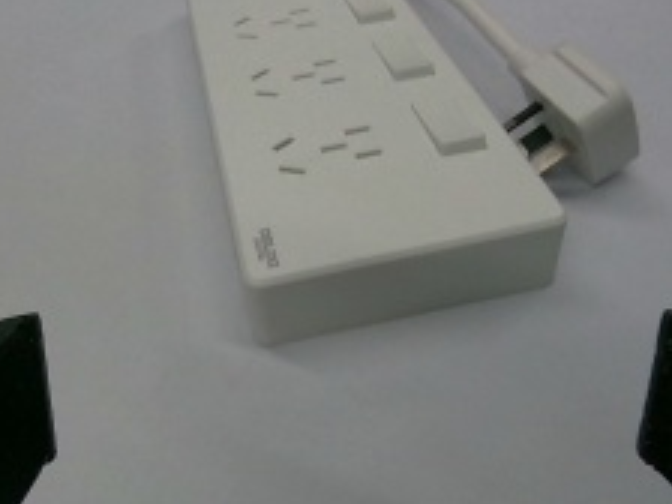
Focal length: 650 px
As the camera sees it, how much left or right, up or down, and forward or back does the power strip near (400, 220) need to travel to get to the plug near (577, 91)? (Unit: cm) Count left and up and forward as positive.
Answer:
[-5.5, 4.0, 1.7]
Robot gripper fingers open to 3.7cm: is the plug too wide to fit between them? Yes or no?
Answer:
No
